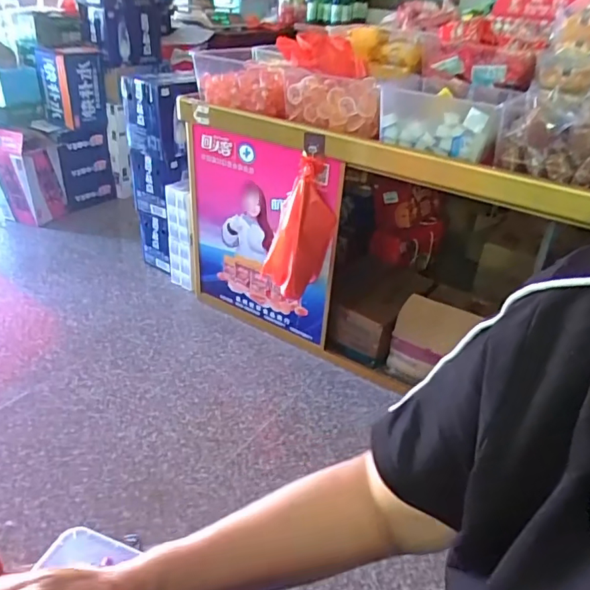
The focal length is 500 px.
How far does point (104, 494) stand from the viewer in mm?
1227

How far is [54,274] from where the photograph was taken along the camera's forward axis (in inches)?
85.77

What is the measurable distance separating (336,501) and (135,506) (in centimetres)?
96.6

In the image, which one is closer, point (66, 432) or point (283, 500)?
point (283, 500)

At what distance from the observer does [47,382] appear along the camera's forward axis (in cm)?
156.1

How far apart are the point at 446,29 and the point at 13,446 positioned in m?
1.760

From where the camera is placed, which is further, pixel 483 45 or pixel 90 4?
pixel 90 4

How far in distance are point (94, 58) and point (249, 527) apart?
2.613m

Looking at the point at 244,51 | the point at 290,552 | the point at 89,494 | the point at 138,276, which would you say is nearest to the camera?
the point at 290,552

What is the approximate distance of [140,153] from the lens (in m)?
1.903

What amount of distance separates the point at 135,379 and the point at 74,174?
61.89 inches

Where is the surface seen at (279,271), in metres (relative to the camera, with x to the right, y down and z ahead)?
(-0.047, -0.070, 1.502)

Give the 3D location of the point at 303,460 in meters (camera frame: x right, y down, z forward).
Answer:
(0.023, 0.449, 1.353)

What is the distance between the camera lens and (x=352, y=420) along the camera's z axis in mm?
1485

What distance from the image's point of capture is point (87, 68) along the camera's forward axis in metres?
2.422

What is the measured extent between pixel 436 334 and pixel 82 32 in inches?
84.06

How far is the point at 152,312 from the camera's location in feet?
6.352

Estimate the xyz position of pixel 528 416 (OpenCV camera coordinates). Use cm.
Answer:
(10.4, 5.4, 22.1)

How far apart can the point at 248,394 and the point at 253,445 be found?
213 millimetres

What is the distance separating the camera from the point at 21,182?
240.0cm

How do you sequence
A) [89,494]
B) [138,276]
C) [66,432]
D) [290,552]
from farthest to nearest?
1. [138,276]
2. [66,432]
3. [89,494]
4. [290,552]

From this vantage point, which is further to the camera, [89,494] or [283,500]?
[89,494]

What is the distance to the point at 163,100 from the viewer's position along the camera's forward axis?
1.772 meters
